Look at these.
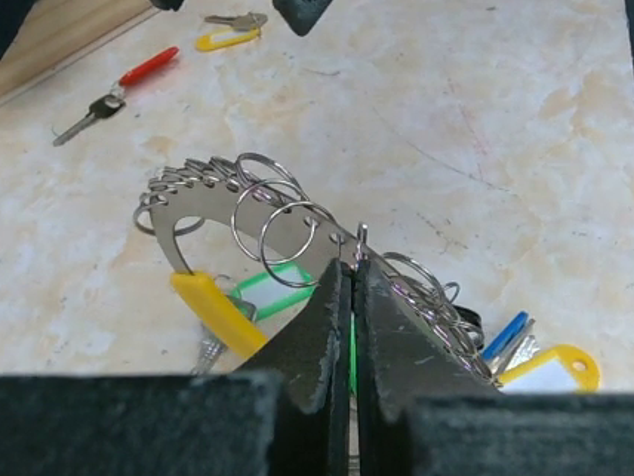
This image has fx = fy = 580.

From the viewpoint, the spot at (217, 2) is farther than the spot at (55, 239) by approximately 0.132 m.
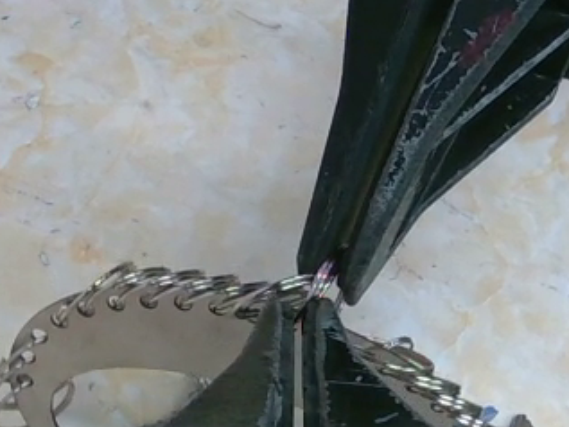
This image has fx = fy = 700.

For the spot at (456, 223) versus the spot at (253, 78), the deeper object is the spot at (253, 78).
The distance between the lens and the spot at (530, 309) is 0.267 m.
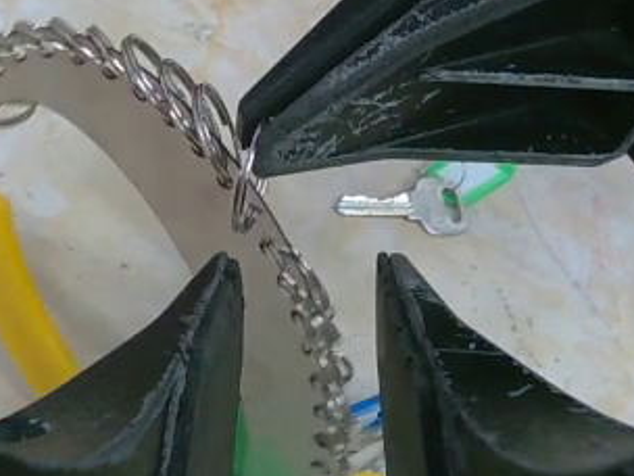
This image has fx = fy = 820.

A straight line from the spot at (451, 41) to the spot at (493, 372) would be 0.065 m long.
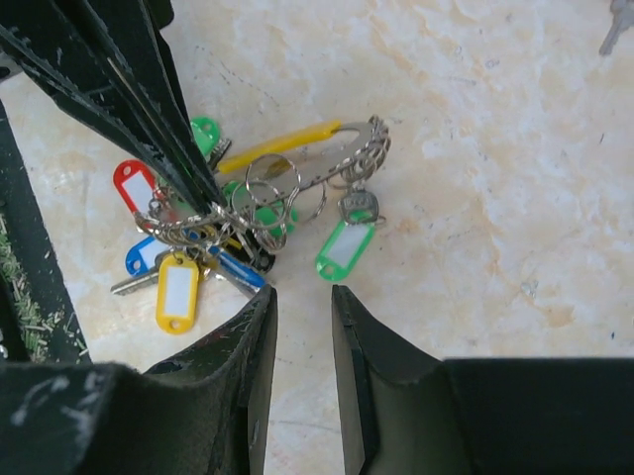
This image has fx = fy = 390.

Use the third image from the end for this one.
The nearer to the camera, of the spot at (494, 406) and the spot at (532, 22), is the spot at (532, 22).
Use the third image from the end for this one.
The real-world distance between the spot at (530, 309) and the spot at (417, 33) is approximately 0.171 m.
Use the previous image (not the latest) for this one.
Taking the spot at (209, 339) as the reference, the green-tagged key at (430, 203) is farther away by 0.211 m.
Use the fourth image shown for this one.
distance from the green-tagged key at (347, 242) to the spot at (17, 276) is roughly 0.211 m
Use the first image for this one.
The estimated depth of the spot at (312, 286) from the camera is 0.269 m.
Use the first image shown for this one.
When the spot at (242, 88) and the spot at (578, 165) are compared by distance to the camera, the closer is the spot at (578, 165).
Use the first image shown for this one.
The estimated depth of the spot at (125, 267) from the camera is 0.304 m.
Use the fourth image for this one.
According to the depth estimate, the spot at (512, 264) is 0.248 m from the camera.
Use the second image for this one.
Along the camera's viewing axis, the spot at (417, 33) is 0.127 m out.
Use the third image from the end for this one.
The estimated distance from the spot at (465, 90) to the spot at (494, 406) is 0.148 m.
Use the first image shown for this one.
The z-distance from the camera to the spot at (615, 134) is 0.290 m.
